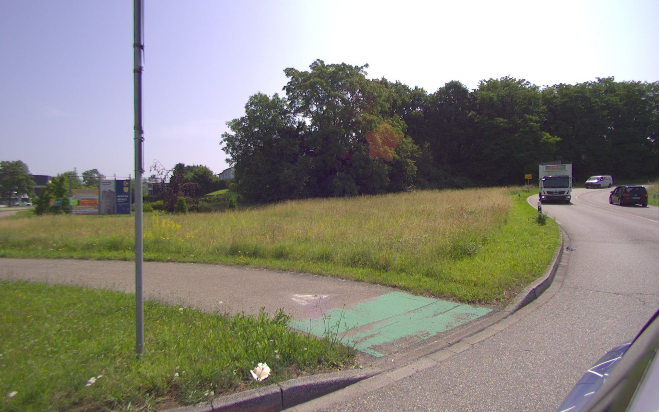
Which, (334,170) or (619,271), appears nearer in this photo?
(619,271)

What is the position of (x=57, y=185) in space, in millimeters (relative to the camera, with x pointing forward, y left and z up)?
(39381, 30929, 1890)

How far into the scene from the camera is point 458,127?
2690 inches

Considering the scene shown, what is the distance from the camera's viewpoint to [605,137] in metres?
70.2

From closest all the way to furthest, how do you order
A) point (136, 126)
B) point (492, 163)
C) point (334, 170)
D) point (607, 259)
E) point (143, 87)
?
point (143, 87)
point (136, 126)
point (607, 259)
point (334, 170)
point (492, 163)

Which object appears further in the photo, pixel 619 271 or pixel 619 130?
pixel 619 130

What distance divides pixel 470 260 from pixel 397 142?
48.5 meters

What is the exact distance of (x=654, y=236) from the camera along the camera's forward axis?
11.2 m

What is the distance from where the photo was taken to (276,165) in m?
46.9

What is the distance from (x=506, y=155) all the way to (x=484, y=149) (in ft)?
20.9

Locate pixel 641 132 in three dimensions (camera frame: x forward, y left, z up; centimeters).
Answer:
(6784, -6294, 1342)

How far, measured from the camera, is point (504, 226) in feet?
42.1

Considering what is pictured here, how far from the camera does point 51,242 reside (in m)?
11.2

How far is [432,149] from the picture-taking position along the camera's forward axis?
68696 mm

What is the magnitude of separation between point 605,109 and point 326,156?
59.2 meters

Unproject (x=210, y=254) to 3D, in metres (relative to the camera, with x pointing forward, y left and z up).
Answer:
(9.13, 3.07, -1.36)

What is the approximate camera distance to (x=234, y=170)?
1919 inches

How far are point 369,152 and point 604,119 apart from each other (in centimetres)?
4913

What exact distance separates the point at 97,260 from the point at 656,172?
3618 inches

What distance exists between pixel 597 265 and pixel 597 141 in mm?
79847

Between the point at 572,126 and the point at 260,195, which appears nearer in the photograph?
the point at 260,195

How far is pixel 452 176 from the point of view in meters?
64.2

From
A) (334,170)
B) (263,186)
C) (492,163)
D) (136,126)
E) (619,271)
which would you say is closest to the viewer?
(136,126)
